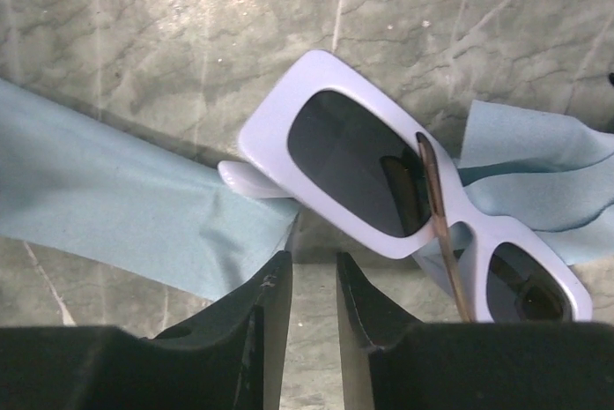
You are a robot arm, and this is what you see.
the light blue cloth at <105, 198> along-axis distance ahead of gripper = 0.016 meters
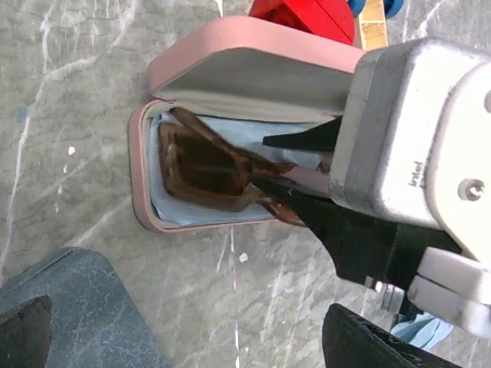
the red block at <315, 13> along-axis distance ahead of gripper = 0.212 meters
